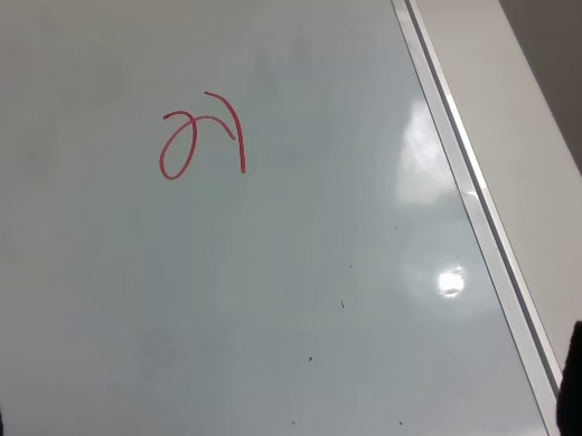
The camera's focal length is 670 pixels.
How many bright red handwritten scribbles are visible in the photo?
There is one red scribble.
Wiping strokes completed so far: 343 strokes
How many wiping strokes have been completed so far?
343 strokes
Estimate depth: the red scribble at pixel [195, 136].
457 mm
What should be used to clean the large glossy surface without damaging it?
A soft cloth or eraser
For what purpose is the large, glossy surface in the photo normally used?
Writing and erasing notes
